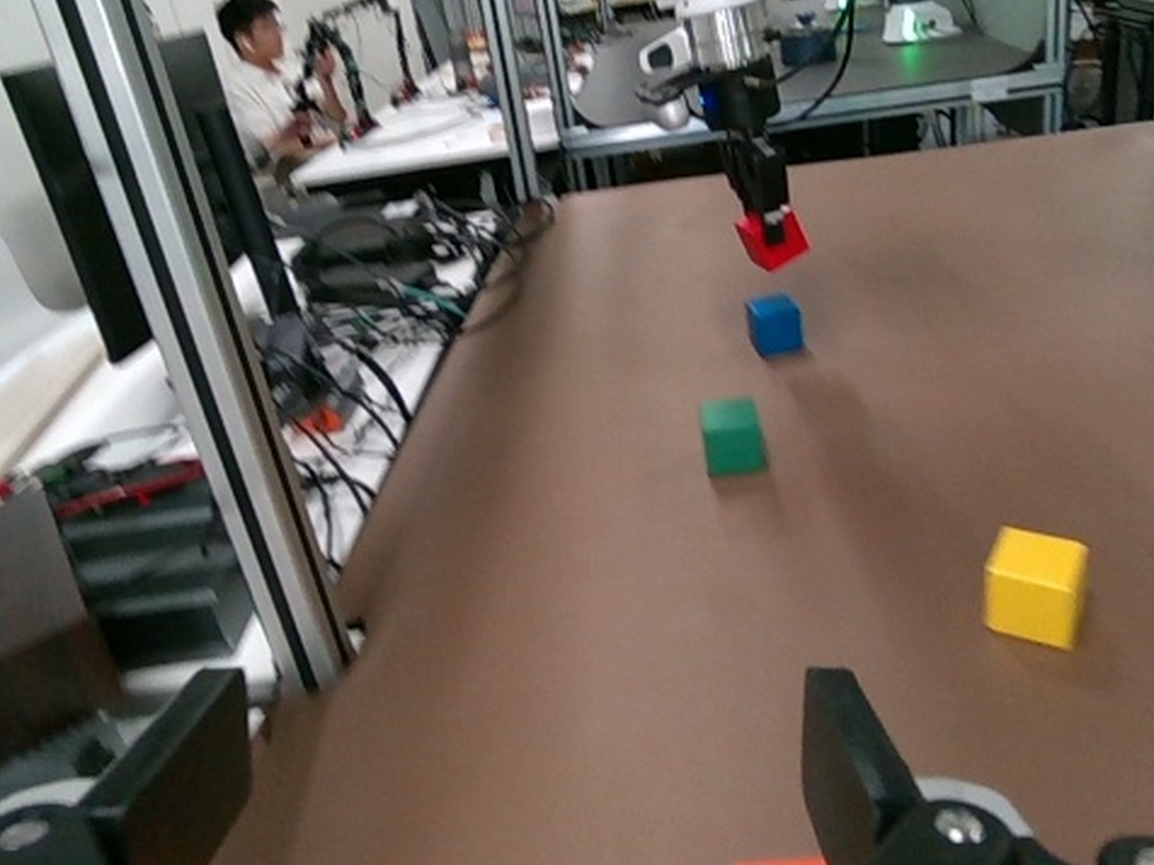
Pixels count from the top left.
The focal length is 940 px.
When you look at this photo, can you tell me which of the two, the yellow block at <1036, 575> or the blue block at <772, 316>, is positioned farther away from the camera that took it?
the blue block
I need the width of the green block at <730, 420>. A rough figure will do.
0.05m
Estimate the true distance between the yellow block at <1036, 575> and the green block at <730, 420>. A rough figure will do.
0.29m
